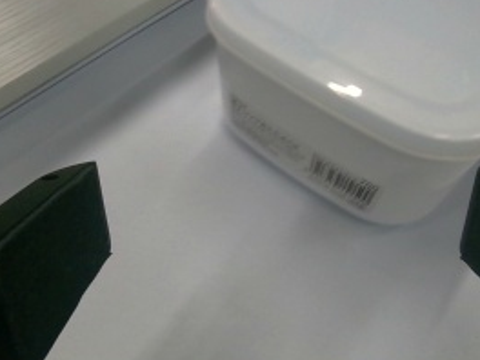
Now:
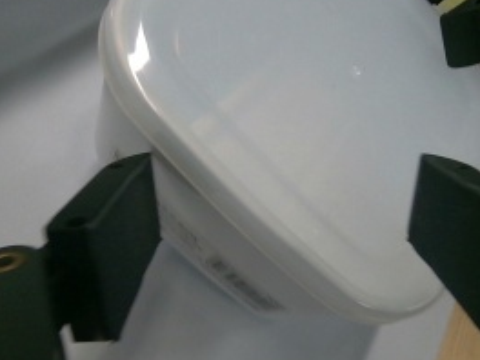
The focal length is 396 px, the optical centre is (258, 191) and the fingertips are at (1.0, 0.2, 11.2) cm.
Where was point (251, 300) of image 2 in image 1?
[354, 198]
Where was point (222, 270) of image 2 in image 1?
[323, 171]
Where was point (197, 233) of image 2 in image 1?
[296, 140]
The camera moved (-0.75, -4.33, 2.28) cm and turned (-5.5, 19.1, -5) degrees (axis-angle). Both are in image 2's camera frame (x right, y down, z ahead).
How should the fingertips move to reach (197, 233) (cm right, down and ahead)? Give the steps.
In image 1: (296, 140)
Lens distortion: small
Corrected for the turn = (296, 140) rotated by (5.5, -19.1, 5) degrees = (168, 97)
Parallax in y = 97 - 233 = -136 px
Pixels from centre = 97 - 191 = -94 px
Depth = (focal length * move down - pixels from centre * move ahead) / parallax = (396 * (-4.33) - (-94) * 2.28) / (-136) = (-1714.68 - (-214.32)) / (-136) = -1500.36 / (-136) = 11.0 cm
Right of the camera = (x - centre x) * depth / focal length = (197 - 258) * 11.0 / 396 = -1.7 cm
Down from the camera = (y - centre y) * depth / focal length = (233 - 191) * 11.0 / 396 = 1.2 cm
Offset = (right, down, depth) - fingertips = (-1.7, 1.2, 11.0) - (1.0, 0.2, 11.2) = (-2.7, 1.0, -0.2) cm
Between the fingers? maybe
